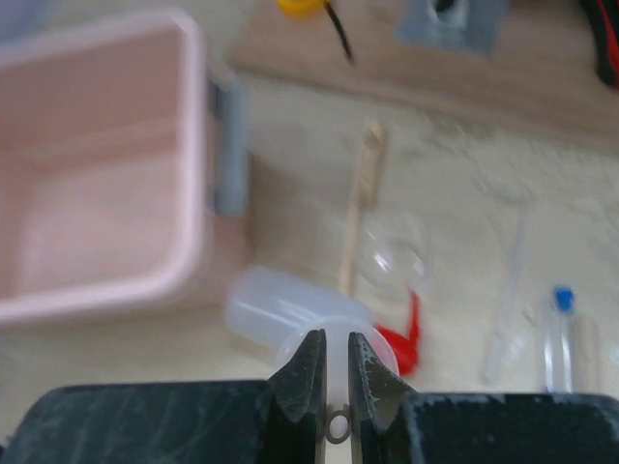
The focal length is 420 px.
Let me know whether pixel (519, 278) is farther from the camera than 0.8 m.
no
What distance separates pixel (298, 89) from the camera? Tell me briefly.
0.448 m, roughly.
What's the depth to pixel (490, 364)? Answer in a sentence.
Pixel (490, 364) sits about 0.313 m away.
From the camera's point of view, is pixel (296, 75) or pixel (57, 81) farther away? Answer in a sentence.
Pixel (296, 75) is further.
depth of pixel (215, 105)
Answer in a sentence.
It's roughly 0.300 m from the lens.
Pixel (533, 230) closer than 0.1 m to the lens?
no
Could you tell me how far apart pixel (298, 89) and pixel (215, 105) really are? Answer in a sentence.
I'd say 0.170 m.
